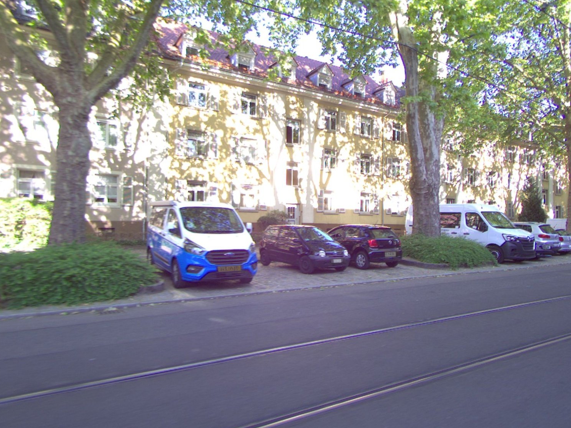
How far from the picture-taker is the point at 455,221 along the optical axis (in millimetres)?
16871

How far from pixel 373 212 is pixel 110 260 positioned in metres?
24.8

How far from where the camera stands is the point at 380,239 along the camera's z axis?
1248cm

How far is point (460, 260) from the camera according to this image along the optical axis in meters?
13.7

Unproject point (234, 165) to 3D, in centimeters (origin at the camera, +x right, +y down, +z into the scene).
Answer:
(-326, -298, 2394)

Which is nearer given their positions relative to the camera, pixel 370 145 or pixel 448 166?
pixel 370 145

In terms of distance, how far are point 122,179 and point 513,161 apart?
39.6m

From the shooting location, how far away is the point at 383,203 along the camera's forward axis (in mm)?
30830

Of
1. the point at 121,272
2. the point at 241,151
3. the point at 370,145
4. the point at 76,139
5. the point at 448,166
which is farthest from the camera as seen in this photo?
the point at 448,166

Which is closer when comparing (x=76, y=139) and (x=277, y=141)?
(x=76, y=139)

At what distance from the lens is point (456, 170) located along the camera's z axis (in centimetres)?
3550

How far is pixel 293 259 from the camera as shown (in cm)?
1194

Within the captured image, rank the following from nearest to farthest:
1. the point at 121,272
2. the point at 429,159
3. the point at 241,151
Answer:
the point at 121,272 < the point at 429,159 < the point at 241,151

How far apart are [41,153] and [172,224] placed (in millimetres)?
13407

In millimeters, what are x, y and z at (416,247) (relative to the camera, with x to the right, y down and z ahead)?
(4907, 1201, 14216)

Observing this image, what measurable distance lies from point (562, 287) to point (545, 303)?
234 centimetres

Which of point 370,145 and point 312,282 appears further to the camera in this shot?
point 370,145

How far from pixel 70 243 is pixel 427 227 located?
1242cm

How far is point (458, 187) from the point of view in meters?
35.8

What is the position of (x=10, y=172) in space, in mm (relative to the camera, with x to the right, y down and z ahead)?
(-13001, -1862, 17573)

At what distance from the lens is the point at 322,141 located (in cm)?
2767

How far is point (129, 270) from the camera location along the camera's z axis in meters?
7.81

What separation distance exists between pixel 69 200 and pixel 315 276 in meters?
6.44
